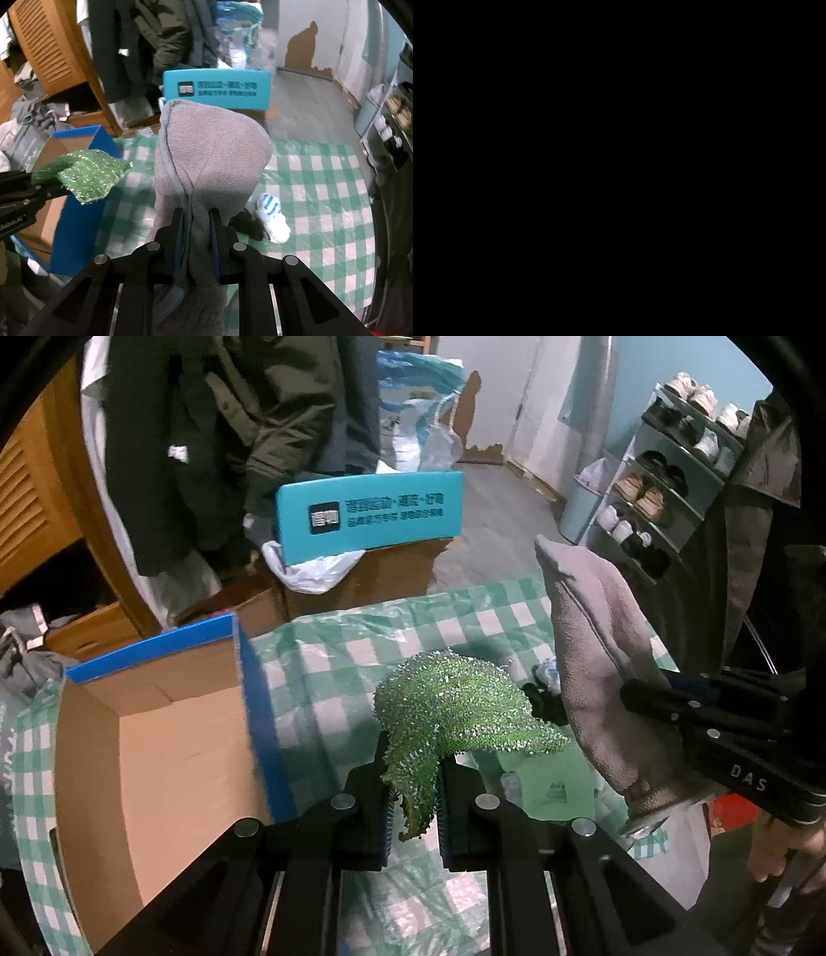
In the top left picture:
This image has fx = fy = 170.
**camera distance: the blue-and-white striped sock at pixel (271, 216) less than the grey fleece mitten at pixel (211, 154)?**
No.

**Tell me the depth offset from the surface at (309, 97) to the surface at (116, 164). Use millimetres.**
-915mm.

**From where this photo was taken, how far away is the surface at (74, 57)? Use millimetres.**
472mm.

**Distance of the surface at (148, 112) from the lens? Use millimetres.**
870mm.

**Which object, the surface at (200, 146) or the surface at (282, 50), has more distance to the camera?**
The surface at (282, 50).

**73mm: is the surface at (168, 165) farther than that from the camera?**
Yes.

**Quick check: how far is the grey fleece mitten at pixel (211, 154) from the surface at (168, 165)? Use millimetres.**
33mm.

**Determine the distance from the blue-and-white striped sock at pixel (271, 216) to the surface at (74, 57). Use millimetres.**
924mm.

